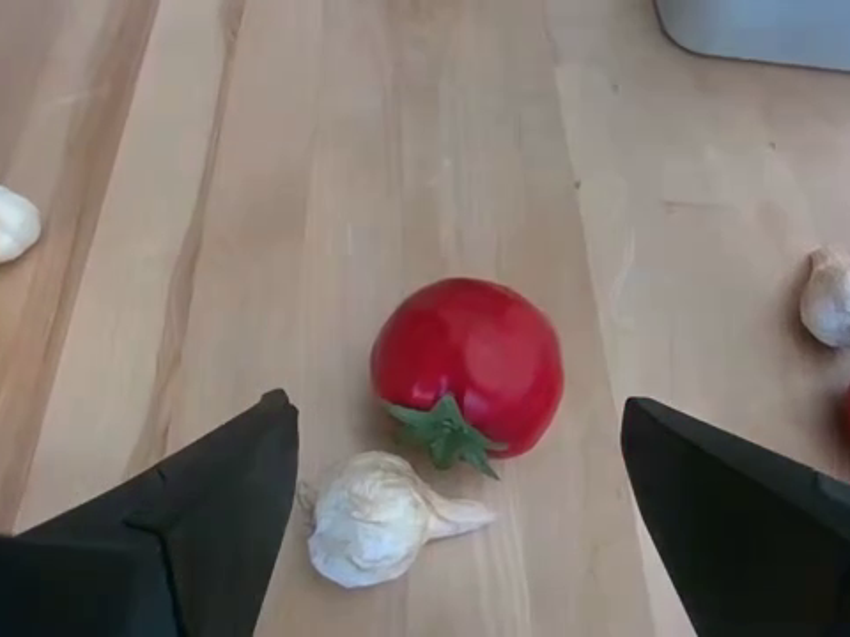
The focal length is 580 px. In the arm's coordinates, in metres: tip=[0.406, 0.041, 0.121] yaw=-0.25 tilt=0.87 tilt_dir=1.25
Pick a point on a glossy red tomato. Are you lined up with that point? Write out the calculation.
Glossy red tomato: pixel (468, 368)
Going straight down, the gripper lands at: (420, 514)
Error right in the image ≈ 0.013 m
Error up in the image ≈ 0.042 m
Image right, in the arm's axes = (cos(yaw), sin(yaw)) = (cos(-0.25), sin(-0.25)) = (0.969, -0.247)
Image up, in the arm's axes = (-sin(yaw), cos(yaw)) = (0.247, 0.969)
Move = error right × image right + error up × image up = 0.013 × (0.969, -0.247) + 0.042 × (0.247, 0.969) = (0.023, 0.037) m
Goal = tip + move = (0.406, 0.041) + (0.023, 0.037) = (0.429, 0.078) m
Length of the move = √(0.023² + 0.037²) = 0.044 m
Lined up (within 0.02 m)? 0.044 ≥ 0.02, so no
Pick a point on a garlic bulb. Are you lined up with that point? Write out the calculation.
Garlic bulb: pixel (370, 517)
Going straight down, the gripper lands at: (420, 514)
Error right in the image ≈ -0.016 m
Error up in the image ≈ -0.002 m
Image right, in the arm's axes = (cos(yaw), sin(yaw)) = (cos(-0.25), sin(-0.25)) = (0.969, -0.247)
Image up, in the arm's axes = (-sin(yaw), cos(yaw)) = (0.247, 0.969)
Move = error right × image right + error up × image up = -0.016 × (0.969, -0.247) + (-0.002) × (0.247, 0.969) = (-0.016, 0.002) m
Goal = tip + move = (0.406, 0.041) + (-0.016, 0.002) = (0.390, 0.043) m
Length of the move = √((-0.016)² + 0.002²) = 0.016 m
Lined up (within 0.02 m)? 0.016 < 0.02, so yes
